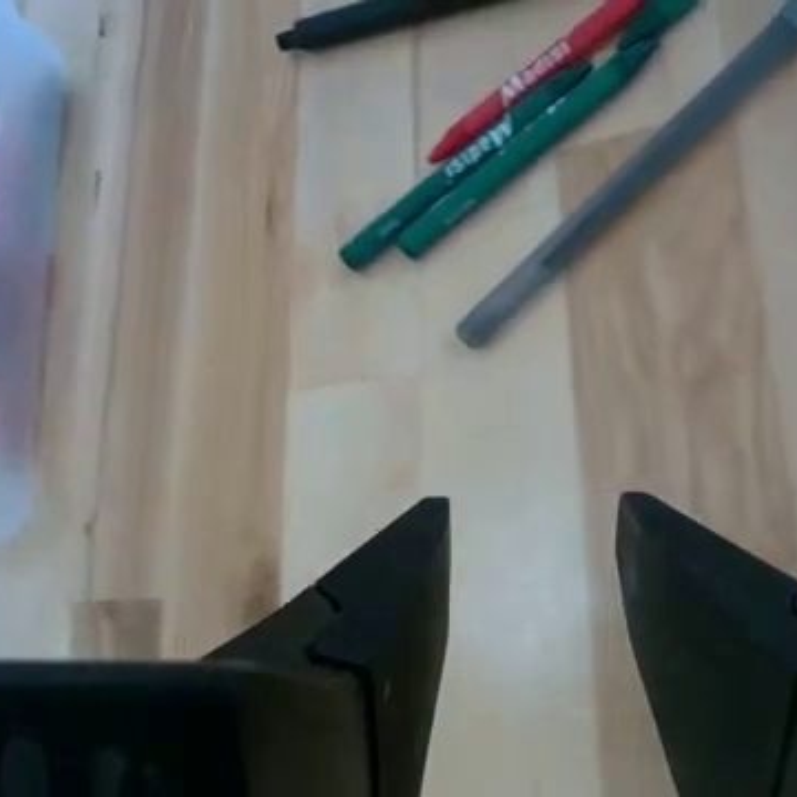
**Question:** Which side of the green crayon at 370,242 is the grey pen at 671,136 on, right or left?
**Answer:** right

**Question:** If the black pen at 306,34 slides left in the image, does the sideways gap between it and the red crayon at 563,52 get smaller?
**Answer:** no

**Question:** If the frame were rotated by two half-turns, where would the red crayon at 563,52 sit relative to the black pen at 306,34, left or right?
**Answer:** right

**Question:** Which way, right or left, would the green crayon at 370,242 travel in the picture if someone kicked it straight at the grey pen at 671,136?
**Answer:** right

